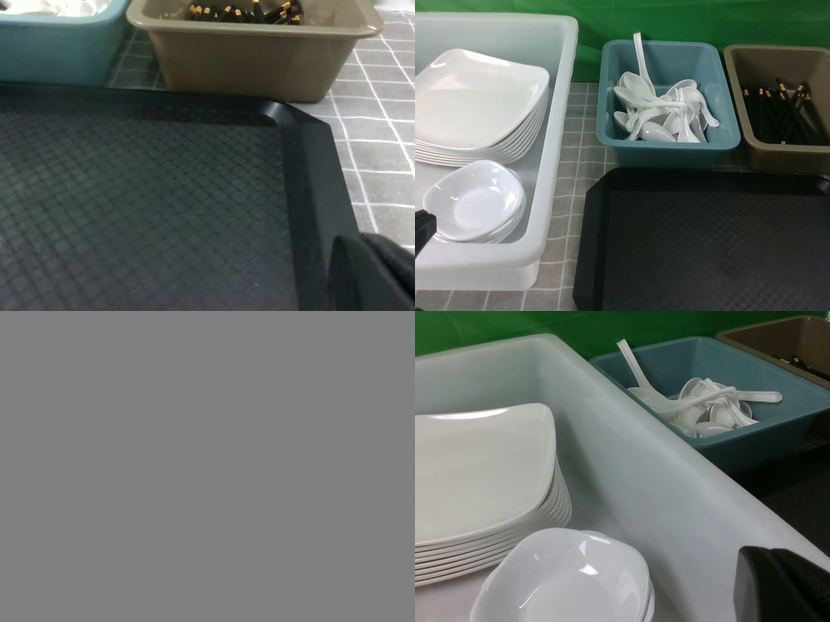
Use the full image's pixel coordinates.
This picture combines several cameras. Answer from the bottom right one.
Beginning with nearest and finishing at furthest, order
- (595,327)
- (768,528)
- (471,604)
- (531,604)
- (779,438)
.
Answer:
(768,528), (531,604), (471,604), (779,438), (595,327)

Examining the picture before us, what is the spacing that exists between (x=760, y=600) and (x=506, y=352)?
0.524 meters

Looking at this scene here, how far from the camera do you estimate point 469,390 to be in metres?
0.542

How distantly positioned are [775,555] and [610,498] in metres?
0.341

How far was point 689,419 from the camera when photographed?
53.7 cm

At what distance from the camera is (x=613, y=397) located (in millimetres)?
386

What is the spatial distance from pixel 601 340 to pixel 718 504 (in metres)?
0.449

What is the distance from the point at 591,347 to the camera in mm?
632

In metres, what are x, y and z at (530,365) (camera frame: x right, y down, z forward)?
(-0.132, -0.144, 0.560)

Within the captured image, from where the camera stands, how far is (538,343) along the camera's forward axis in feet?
1.803

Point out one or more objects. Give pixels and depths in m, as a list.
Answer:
- dishes (568, 578): 0.343 m

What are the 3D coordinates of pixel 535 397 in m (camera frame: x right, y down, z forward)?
(-0.130, -0.103, 0.586)

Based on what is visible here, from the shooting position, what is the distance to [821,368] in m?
0.753

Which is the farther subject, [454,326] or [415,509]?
[454,326]

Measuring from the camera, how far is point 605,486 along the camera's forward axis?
445 millimetres

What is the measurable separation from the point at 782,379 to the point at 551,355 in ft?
1.052

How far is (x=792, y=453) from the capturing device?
20.69 inches

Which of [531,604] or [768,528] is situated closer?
[768,528]
